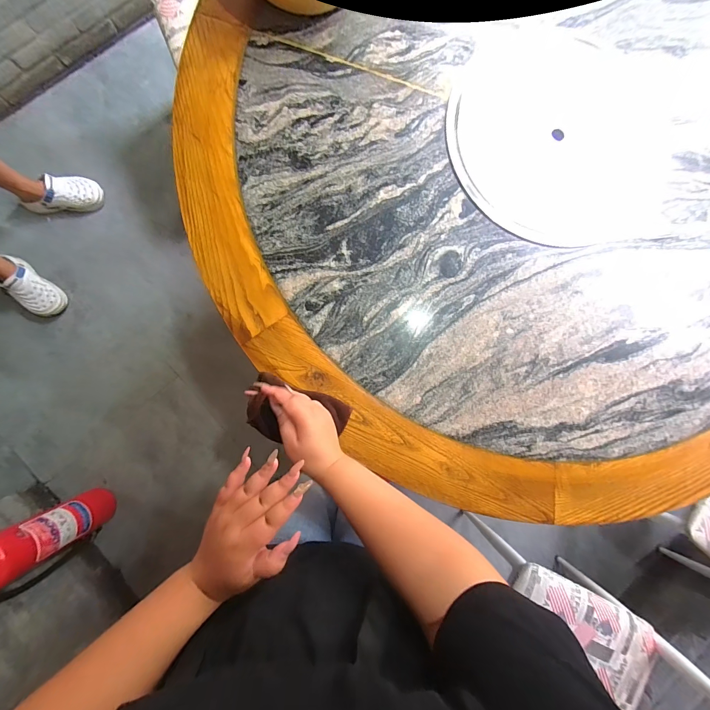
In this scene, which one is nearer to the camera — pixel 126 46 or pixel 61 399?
pixel 61 399

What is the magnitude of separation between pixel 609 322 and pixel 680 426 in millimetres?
205

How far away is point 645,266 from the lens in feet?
1.804

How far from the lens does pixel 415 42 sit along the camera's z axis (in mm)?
564

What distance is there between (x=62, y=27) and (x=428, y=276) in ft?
5.860

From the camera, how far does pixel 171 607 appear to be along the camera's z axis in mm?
331

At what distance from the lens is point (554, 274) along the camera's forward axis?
546mm

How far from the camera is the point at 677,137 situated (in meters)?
0.568

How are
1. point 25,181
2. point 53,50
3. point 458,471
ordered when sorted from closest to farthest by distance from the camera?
point 458,471
point 25,181
point 53,50

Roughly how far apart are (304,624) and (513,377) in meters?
0.433

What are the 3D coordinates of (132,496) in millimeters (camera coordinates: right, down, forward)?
(-799, 510, 1183)

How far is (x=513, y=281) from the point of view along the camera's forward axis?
543 mm

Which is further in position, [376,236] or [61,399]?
[61,399]

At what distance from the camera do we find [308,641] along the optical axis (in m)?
0.289

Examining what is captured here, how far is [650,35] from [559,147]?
28.2cm

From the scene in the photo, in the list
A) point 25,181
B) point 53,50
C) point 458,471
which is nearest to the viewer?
point 458,471

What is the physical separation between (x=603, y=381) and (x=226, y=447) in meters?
1.176

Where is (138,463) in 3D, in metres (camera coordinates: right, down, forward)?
(-0.789, 0.394, 1.198)

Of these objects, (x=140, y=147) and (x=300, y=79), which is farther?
(x=140, y=147)

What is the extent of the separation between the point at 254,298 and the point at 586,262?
0.546 m

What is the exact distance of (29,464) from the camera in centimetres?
116.2

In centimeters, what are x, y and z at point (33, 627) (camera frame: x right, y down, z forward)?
(-85.0, 72.1, 86.9)

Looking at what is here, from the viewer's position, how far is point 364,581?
0.395m
